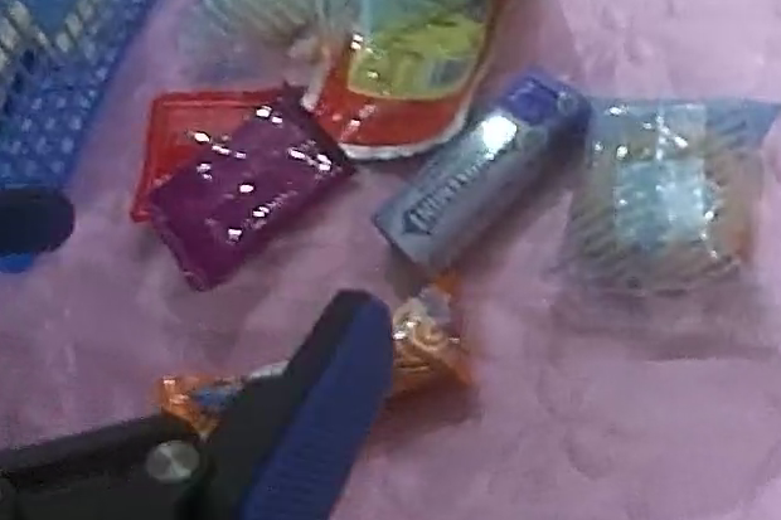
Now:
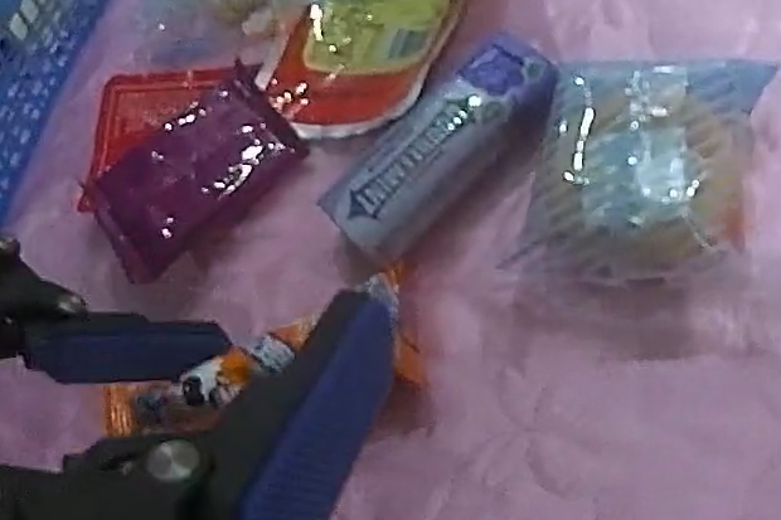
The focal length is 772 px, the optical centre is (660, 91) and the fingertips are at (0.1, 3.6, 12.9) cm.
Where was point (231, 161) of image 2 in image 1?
[284, 179]
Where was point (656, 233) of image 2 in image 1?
[680, 251]
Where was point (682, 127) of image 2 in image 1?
[702, 159]
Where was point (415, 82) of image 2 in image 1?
[458, 111]
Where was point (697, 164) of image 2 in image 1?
[714, 192]
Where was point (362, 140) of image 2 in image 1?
[409, 162]
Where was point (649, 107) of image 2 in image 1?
[672, 140]
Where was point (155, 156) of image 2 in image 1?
[207, 171]
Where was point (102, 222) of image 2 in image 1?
[160, 232]
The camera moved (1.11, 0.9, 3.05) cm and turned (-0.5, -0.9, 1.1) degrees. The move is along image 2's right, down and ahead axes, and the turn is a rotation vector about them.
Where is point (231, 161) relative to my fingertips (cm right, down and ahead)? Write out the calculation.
In image 1: (284, 179)
Lens distortion: too large to triangulate
Estimated depth ≈ 22.9 cm
Right of the camera ≈ -14.4 cm
Down from the camera ≈ 2.3 cm
From the fingertips = (right, down, depth) − fingertips = (-14.4, 2.3, 22.9) − (0.1, 3.6, 12.9) = (-14.5, -1.3, 10.0) cm
Between the fingers? no
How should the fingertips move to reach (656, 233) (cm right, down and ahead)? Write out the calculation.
In image 1: (680, 251)
Lens distortion: small
With the camera's turn undone = (680, 251) rotated by (0.5, 0.9, -1.1) degrees = (695, 244)
Disparity in x = 695 − 656 = 39 px
Pixels from centre = 695 − 660 = 35 px
Depth = (focal length × move right − pixels from centre × move ahead) ÷ disparity = (772 × 1.11 − 35 × 3.05) ÷ 39 = (856.92 − 106.75) ÷ 39 = 750.17 ÷ 39 = 19.2 cm
Right of the camera = (x − centre x) × depth ÷ focal length = (656 − 660) × 19.2 ÷ 772 = -0.1 cm
Down from the camera = (y − centre y) × depth ÷ focal length = (233 − 91) × 19.2 ÷ 772 = 3.5 cm
From the fingertips = (right, down, depth) − fingertips = (-0.1, 3.5, 19.2) − (0.1, 3.6, 12.9) = (-0.2, -0.1, 6.3) cm
Between the fingers? no
